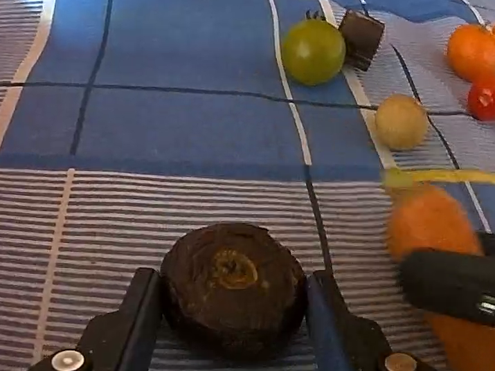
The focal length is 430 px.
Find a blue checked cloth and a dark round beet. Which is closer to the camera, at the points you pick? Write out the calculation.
Blue checked cloth: at (133, 110), depth ≈ 18.1 cm
Dark round beet: at (233, 288), depth ≈ 11.1 cm
Depths: 11.1 < 18.1
Closer to the camera: dark round beet
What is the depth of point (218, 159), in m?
0.169
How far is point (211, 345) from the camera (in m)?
0.105
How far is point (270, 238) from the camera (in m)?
0.124
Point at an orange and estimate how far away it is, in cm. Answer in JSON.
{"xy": [471, 48], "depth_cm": 22.6}
